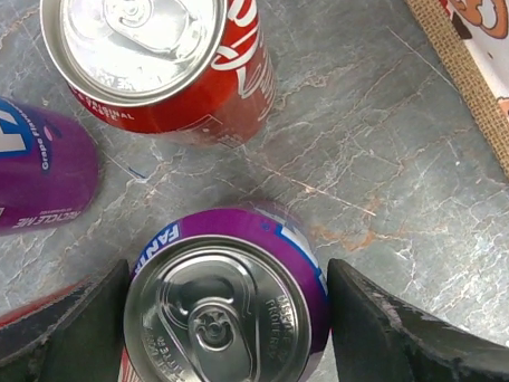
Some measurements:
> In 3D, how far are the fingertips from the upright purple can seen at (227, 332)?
3.4 cm
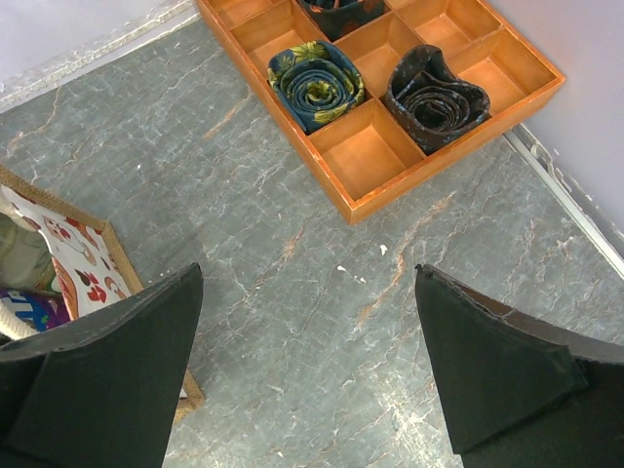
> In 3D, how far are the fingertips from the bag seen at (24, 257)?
25.8 cm
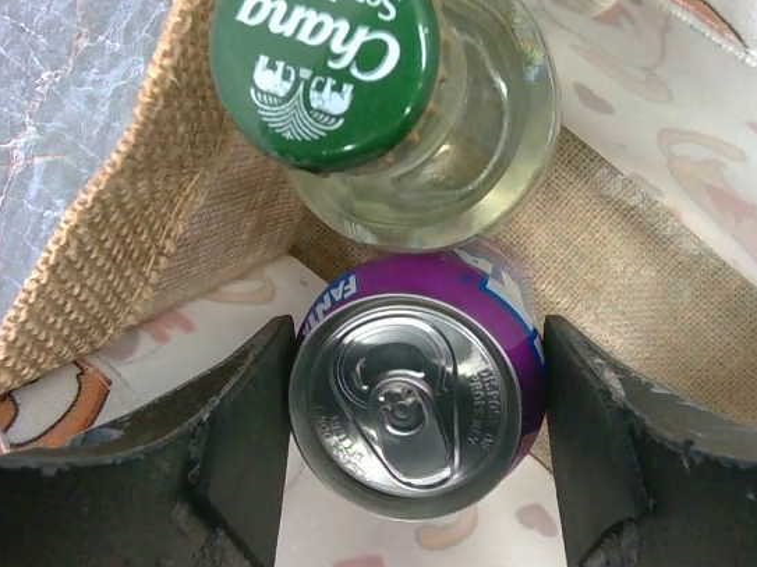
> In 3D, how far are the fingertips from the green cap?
10.1 cm
